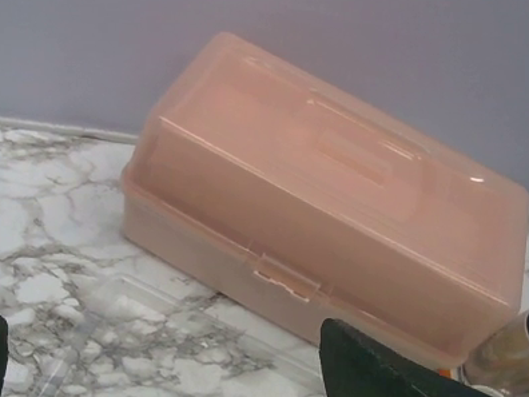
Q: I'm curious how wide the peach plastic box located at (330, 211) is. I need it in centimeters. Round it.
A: About 27 cm across.
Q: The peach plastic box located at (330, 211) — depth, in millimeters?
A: I'd say 494 mm.
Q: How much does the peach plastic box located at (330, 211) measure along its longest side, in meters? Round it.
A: 0.40 m, roughly.
